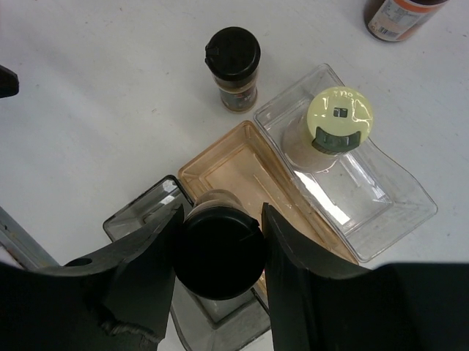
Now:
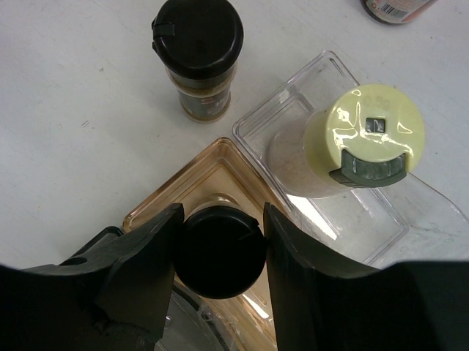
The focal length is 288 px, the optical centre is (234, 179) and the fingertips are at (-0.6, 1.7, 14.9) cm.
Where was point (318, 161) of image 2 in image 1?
[305, 136]
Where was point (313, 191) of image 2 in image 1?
[310, 163]
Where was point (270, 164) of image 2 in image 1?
[283, 145]
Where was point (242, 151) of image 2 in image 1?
[261, 133]
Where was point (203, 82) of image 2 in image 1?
[234, 83]
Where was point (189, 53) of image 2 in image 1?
[226, 65]
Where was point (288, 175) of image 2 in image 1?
[295, 153]
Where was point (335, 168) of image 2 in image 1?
[312, 139]
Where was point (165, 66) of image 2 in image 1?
[212, 73]
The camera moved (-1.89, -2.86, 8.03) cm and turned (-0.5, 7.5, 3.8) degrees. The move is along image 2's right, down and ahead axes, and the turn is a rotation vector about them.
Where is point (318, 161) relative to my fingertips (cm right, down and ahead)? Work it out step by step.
In image 1: (305, 136)
Lens distortion: small
Without the rotation = (305, 136) rotated by (0.5, -7.5, -3.8) degrees = (263, 131)
Parallax in x = 263 - 318 = -55 px
Pixels from centre = 263 - 234 = 29 px
Depth = (focal length * move right - pixels from centre * move ahead) / parallax = (288 * (-1.89) - 29 * 8.03) / (-55) = (-544.32 - 232.87) / (-55) = -777.19 / (-55) = 14.1 cm
Right of the camera = (x - centre x) * depth / focal length = (318 - 234) * 14.1 / 288 = 4.1 cm
Down from the camera = (y - centre y) * depth / focal length = (161 - 179) * 14.1 / 288 = -0.9 cm
From the fingertips = (right, down, depth) - fingertips = (4.1, -0.9, 14.1) - (-0.6, 1.7, 14.9) = (4.7, -2.6, -0.8) cm
Is that point where the fingertips would close? no
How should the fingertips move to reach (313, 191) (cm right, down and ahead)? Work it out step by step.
In image 1: (310, 163)
Lens distortion: small
Without the rotation = (310, 163) rotated by (0.5, -7.5, -3.8) degrees = (270, 157)
Parallax in x = 270 - 313 = -43 px
Pixels from centre = 270 - 234 = 36 px
Depth = (focal length * move right - pixels from centre * move ahead) / parallax = (288 * (-1.89) - 36 * 8.03) / (-43) = (-544.32 - 289.08) / (-43) = -833.4 / (-43) = 19.4 cm
Right of the camera = (x - centre x) * depth / focal length = (313 - 234) * 19.4 / 288 = 5.3 cm
Down from the camera = (y - centre y) * depth / focal length = (191 - 179) * 19.4 / 288 = 0.8 cm
From the fingertips = (right, down, depth) - fingertips = (5.3, 0.8, 19.4) - (-0.6, 1.7, 14.9) = (5.9, -0.9, 4.5) cm
Is that point where the fingertips would close? no
